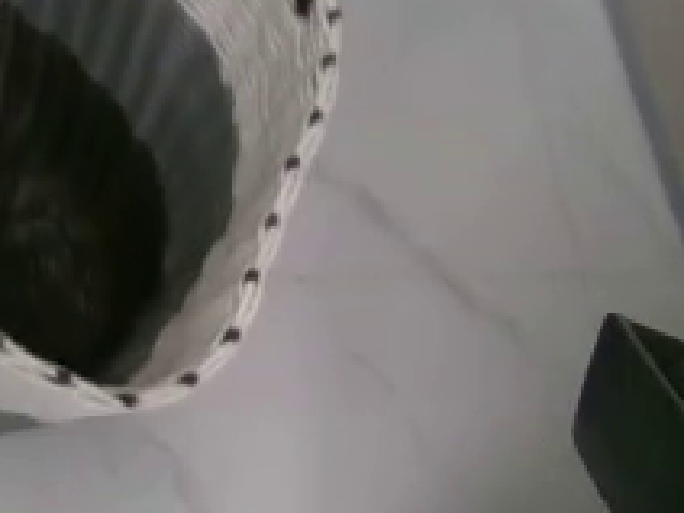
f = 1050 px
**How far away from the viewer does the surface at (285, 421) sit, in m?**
1.011 m.

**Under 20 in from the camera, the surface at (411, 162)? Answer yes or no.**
No.

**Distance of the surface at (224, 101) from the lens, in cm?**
74.7 cm.

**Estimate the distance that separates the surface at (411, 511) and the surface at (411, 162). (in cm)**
38.3 cm.

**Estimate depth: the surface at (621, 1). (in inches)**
54.4 in.

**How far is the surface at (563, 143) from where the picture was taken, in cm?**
129.7 cm.

